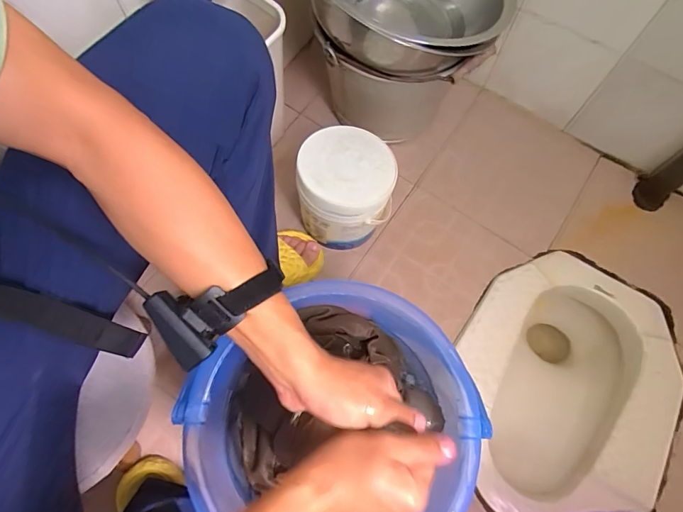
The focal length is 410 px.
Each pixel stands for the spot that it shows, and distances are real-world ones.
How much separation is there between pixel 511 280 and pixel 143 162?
69.9 cm

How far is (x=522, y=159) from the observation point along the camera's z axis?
34.25 inches

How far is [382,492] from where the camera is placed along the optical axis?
31.3 centimetres

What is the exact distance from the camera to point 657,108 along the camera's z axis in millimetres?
742

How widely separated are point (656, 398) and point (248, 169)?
0.81m

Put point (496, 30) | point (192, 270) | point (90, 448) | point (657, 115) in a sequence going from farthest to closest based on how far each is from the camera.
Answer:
point (657, 115) > point (496, 30) > point (90, 448) > point (192, 270)

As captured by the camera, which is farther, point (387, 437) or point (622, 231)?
point (622, 231)

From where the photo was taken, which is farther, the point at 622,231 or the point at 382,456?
the point at 622,231

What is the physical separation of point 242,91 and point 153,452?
1.922ft

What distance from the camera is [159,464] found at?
645 mm

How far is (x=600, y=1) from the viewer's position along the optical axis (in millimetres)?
666

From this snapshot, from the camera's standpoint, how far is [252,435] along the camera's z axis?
0.48 meters

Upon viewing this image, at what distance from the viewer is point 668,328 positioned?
2.506ft

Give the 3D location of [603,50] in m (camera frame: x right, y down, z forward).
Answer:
(0.470, -0.368, 0.725)

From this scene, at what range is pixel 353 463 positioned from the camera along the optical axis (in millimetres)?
319

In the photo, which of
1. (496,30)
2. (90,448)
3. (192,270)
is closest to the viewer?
(192,270)

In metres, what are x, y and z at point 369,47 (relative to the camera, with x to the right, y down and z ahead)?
(0.041, -0.305, 0.598)

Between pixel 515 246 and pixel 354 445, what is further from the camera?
pixel 515 246

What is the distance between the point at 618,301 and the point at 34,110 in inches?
35.81

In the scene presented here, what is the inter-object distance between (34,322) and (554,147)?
3.079 feet

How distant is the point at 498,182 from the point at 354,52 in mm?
424

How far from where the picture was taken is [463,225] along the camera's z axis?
0.83m

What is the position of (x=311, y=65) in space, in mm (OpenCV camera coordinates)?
(-68, -425, 913)
